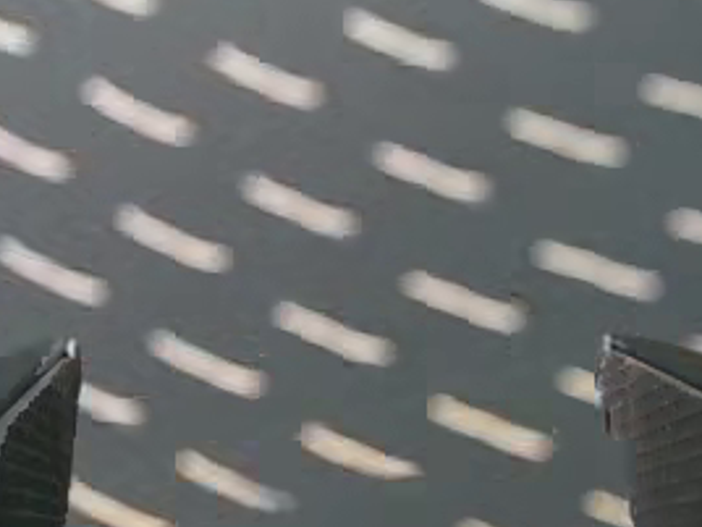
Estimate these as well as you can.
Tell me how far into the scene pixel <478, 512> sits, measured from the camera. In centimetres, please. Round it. 17 centimetres.
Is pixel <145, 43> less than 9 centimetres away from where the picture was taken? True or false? False.
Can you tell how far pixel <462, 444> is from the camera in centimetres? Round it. 17 centimetres.
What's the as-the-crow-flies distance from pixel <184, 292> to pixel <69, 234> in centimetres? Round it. 2 centimetres.
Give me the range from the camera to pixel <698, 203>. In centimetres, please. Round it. 16 centimetres.
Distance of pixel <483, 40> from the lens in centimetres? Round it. 16 centimetres.
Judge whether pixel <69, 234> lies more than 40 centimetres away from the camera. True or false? False.
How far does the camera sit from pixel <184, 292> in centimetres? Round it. 17 centimetres.
